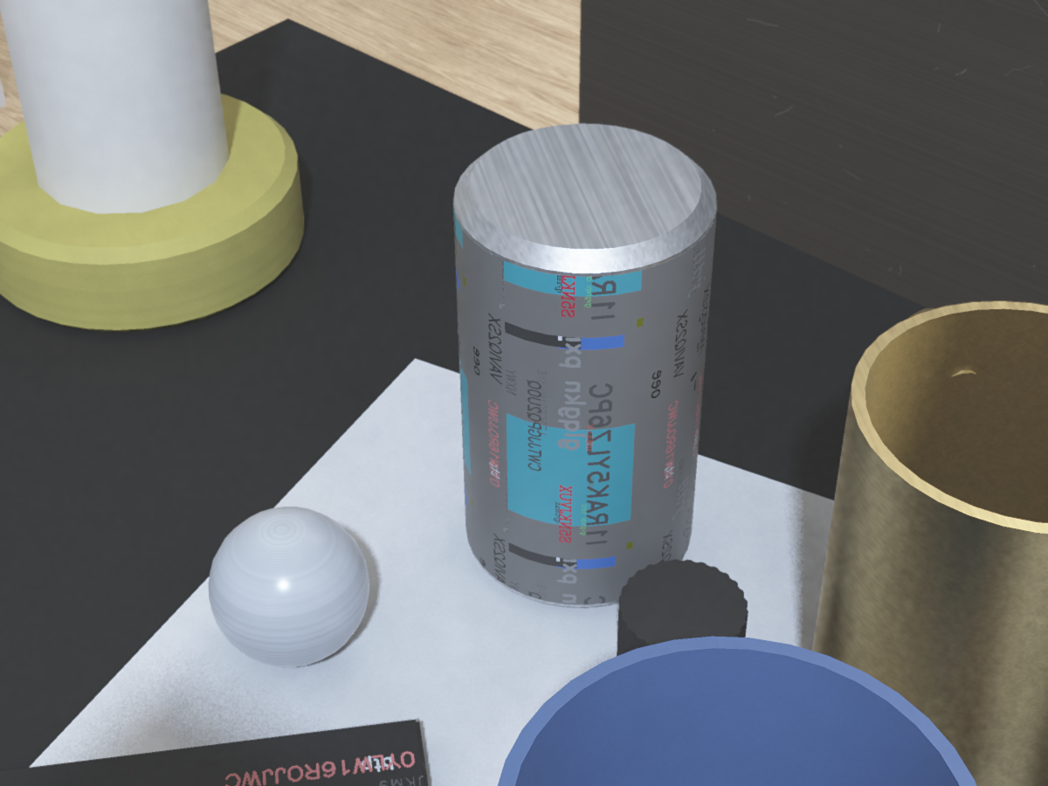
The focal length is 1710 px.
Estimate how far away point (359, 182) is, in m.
0.66
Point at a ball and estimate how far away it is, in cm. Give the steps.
Position in the image: (288, 587)
Opposite edges: (208, 586), (368, 586)
Size in pixels = 368 − 208 = 160 px
Actual size ≈ 4.2 cm
Distance = focal length × actual size / size in pixels = 1710 × 4.2 / 160 = 44.9 cm
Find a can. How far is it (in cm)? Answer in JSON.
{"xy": [581, 355], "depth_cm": 42.0}
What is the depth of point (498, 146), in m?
0.44
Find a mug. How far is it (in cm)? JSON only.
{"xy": [938, 555], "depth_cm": 35.7}
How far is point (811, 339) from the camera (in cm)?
57.9
